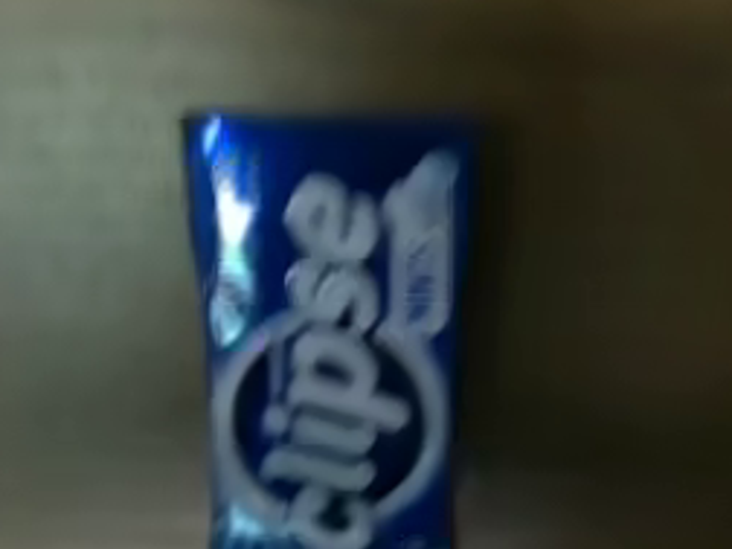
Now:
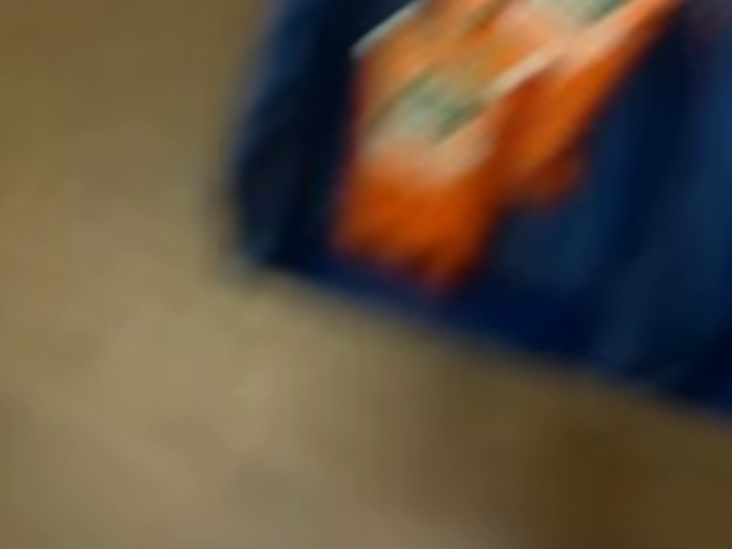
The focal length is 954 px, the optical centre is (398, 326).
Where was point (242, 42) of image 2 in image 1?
out of view
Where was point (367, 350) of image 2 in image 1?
out of view
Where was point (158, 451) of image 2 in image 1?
out of view
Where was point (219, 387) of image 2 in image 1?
out of view
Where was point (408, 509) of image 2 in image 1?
out of view
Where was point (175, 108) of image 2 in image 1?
out of view
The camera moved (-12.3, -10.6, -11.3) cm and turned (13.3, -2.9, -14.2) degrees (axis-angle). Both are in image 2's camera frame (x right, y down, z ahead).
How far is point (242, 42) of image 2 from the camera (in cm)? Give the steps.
Match in image 1: out of view, so can't triangulate
Depth by eye ≈ 27.4 cm
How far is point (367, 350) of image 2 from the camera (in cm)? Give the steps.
Match in image 1: out of view, so can't triangulate
Depth by eye ≈ 26.8 cm
